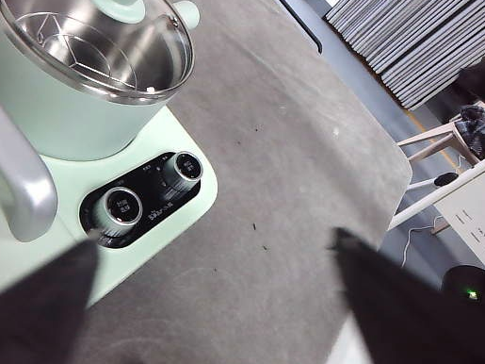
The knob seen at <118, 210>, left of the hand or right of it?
left

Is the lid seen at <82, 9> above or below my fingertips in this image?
above

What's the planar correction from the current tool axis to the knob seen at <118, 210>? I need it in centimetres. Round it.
8 cm to the left; 9 cm down

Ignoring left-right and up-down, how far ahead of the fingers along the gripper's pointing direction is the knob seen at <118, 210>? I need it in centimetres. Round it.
17 cm

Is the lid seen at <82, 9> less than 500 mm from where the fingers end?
yes

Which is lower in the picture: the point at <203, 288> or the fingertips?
the point at <203, 288>

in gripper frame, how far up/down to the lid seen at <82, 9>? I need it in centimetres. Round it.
5 cm up

